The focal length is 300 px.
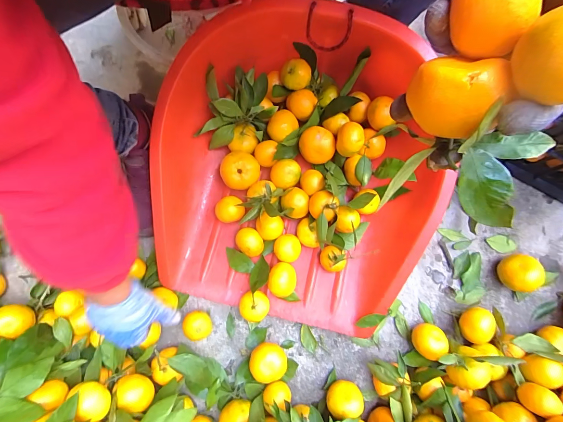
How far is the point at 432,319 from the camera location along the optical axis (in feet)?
1.773

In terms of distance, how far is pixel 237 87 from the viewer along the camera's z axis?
20.31 inches

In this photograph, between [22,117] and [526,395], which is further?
[526,395]

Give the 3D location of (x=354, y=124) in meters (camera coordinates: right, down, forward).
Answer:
(0.125, -0.148, 0.511)

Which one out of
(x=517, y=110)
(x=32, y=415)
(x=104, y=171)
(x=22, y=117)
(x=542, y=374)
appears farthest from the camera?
(x=542, y=374)

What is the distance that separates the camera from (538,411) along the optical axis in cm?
44.0

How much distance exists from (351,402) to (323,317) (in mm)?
132

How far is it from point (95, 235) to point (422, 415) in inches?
20.85

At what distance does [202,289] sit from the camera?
20.82 inches

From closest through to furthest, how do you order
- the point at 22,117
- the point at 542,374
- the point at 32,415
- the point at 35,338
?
the point at 22,117 < the point at 32,415 < the point at 35,338 < the point at 542,374

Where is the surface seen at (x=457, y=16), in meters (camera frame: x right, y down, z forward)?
(0.102, -0.113, 0.173)

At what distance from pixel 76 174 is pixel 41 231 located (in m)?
0.060

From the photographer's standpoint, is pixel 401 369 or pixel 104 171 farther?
pixel 401 369

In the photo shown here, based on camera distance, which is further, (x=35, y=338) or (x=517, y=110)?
(x=35, y=338)

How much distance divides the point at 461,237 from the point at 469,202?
15.97 inches

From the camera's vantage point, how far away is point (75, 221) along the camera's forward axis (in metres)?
0.275

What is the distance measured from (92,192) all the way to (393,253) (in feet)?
1.450

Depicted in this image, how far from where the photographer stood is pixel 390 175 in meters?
0.475

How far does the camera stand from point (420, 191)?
49.3 cm

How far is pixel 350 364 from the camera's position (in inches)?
20.71

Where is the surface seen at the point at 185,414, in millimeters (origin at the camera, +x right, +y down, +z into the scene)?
(-137, 290, 424)

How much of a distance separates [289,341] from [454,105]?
47.2cm

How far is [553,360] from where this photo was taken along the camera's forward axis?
0.487 meters
